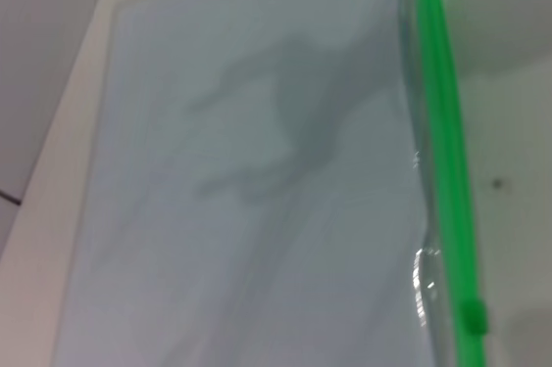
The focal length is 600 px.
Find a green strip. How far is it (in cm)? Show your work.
Location: (451, 186)
Endpoints: (430, 134), (461, 130)
Span in pixels = √((461 - 430)² + (134 - 130)²) = 31 px
Actual span ≈ 1.5 cm
Depth = focal length × actual span / span in pixels = 600 × 1.5 / 31 = 29.0 cm
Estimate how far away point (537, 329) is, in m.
0.236
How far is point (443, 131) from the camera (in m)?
0.293
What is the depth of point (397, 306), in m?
0.263
